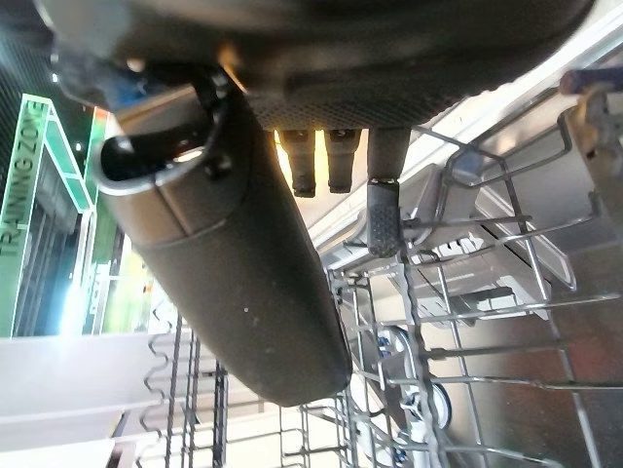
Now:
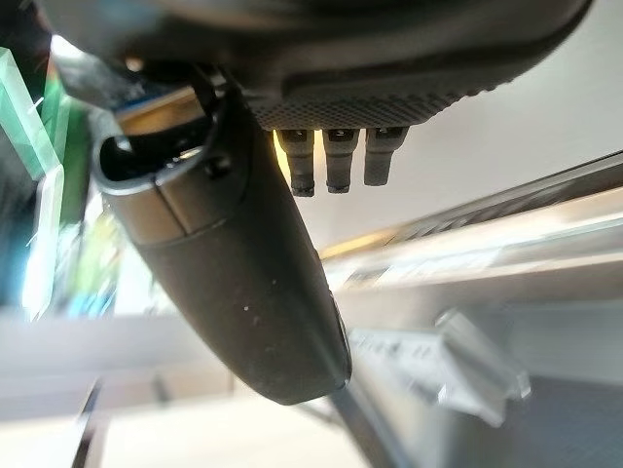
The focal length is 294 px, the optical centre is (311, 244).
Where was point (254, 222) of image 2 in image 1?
on the gripper
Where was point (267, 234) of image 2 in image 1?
on the gripper
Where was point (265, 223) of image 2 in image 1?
on the gripper
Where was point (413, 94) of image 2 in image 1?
on the gripper
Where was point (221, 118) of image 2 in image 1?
on the gripper
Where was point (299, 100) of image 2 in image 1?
on the gripper
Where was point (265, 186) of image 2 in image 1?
on the gripper
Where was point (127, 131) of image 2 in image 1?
on the gripper
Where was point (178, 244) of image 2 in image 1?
on the gripper
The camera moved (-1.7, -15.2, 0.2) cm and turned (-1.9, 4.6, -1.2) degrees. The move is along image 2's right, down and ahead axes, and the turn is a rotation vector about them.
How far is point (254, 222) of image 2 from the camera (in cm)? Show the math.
Same point in image 1: it moves with the camera, so can't triangulate
Estimated depth ≈ 6.2 cm
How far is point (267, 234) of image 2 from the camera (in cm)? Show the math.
Same point in image 1: it moves with the camera, so can't triangulate
Estimated depth ≈ 6.5 cm
